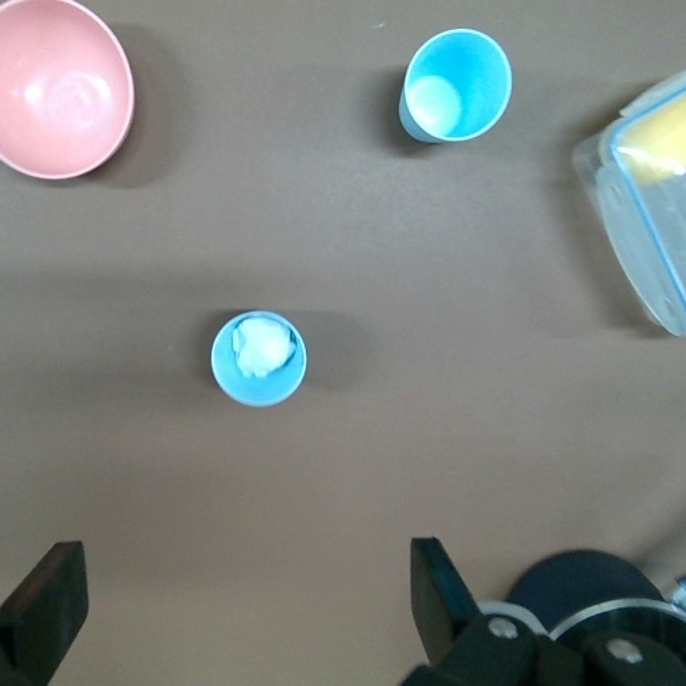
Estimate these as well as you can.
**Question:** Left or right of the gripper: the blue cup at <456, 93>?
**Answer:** right

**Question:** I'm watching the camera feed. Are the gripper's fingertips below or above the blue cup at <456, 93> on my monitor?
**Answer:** below

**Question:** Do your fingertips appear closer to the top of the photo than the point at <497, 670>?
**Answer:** yes

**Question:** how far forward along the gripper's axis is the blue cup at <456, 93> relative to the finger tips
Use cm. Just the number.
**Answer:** 32.9

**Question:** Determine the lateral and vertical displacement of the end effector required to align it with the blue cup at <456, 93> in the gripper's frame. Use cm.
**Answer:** right by 15.8, up by 23.6

